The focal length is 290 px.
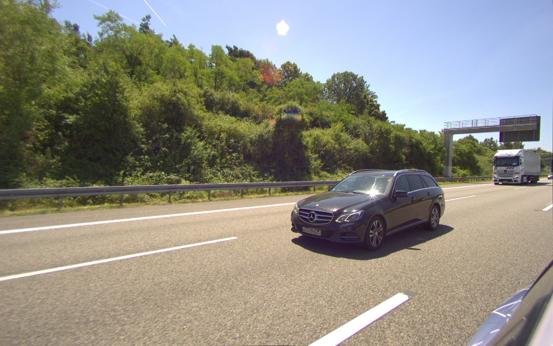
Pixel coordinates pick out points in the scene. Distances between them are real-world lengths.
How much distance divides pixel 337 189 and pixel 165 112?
15142mm

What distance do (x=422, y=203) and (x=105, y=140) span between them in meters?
15.3

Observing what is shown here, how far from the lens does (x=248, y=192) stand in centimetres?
1779

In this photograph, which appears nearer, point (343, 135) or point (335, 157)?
point (335, 157)

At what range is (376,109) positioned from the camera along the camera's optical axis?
6971 centimetres

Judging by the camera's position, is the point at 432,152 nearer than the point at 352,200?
No

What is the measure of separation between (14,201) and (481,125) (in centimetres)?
4748

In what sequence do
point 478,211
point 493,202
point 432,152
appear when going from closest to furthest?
point 478,211 < point 493,202 < point 432,152

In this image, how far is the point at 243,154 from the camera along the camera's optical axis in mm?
22310

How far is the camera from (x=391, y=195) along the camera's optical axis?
5.88 m

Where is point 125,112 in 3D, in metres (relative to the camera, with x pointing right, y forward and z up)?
(-8.16, 15.85, 3.05)

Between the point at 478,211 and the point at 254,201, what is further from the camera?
the point at 254,201

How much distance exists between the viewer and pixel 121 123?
1557 cm

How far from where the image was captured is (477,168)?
180 feet

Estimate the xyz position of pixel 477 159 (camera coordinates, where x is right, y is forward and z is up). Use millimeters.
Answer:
(40356, 56341, 1847)

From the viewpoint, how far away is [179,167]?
54.4 ft

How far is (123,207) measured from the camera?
1092 centimetres

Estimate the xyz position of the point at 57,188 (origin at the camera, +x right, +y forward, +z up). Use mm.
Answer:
(-7633, 10131, -628)

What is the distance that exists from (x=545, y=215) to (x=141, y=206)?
14.3m

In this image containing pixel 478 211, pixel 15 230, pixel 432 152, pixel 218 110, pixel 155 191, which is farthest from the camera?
pixel 432 152

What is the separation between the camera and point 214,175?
1804cm

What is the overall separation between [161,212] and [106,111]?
8.23 m

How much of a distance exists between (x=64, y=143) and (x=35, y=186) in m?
2.99
